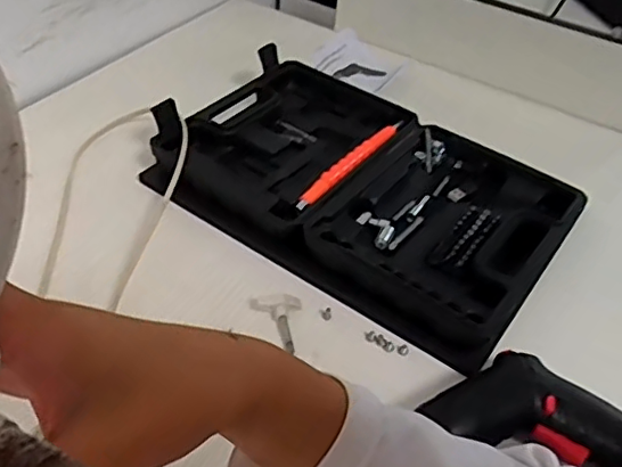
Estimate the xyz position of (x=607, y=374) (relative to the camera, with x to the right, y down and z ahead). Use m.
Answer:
(0.378, 0.179, 0.820)

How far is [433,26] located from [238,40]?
26.2 centimetres

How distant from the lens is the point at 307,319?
0.485 meters

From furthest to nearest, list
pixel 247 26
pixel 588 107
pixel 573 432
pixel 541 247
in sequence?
pixel 247 26 → pixel 588 107 → pixel 541 247 → pixel 573 432

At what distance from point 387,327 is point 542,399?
0.122 metres

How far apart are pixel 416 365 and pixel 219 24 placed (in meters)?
0.579

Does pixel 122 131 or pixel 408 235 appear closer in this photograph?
pixel 408 235

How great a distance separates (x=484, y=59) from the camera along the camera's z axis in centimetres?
74.5

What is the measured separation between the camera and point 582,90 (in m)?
0.703

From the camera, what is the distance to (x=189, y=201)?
56.1 cm

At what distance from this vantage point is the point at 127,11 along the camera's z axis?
2.546ft

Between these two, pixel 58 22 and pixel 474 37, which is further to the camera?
pixel 474 37

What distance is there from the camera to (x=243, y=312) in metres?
0.486

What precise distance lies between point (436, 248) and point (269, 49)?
1.023 feet

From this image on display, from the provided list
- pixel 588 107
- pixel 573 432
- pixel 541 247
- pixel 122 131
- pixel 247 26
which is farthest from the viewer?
pixel 247 26

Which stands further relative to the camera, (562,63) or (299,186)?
(562,63)

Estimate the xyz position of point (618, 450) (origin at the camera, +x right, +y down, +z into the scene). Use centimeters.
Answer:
(19.1, 13.5, 40.1)

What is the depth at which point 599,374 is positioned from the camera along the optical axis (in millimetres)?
824

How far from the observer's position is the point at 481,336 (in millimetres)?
447

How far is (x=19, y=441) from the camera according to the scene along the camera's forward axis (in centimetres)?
7.4

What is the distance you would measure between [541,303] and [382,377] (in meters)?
0.415

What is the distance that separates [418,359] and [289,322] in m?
0.099

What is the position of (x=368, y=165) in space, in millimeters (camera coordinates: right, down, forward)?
(51, -60, 573)
